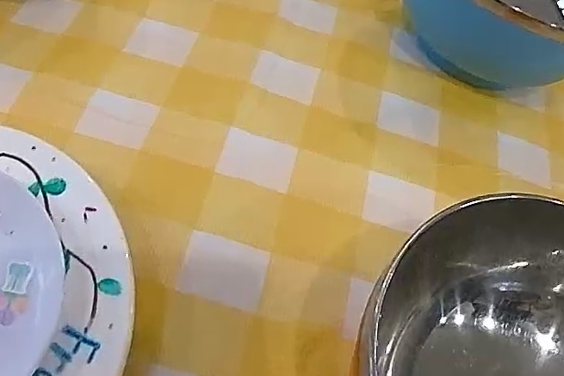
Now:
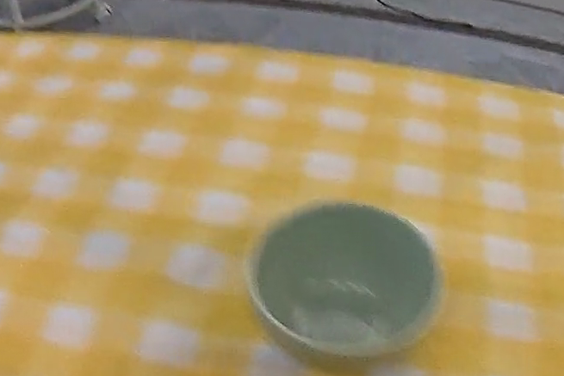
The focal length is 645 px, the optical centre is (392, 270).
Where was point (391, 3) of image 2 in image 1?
out of view
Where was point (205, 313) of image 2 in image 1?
out of view
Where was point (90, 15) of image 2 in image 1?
out of view
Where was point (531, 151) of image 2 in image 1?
out of view
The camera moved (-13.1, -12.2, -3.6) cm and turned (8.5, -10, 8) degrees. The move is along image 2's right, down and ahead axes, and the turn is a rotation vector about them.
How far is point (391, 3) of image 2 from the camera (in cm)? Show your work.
In image 1: out of view, so can't triangulate
Depth: about 147.2 cm
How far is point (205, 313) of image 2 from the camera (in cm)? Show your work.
In image 1: out of view, so can't triangulate
Depth: about 34.4 cm
